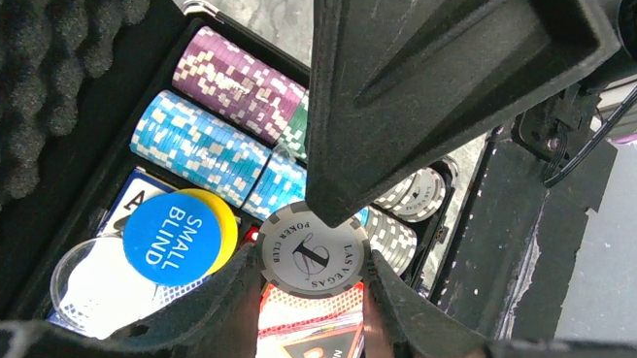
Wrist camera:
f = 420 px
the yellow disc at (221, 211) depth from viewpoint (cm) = 23.7
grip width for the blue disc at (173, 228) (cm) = 4.9
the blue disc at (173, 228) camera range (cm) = 22.4
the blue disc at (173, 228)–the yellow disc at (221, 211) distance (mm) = 28
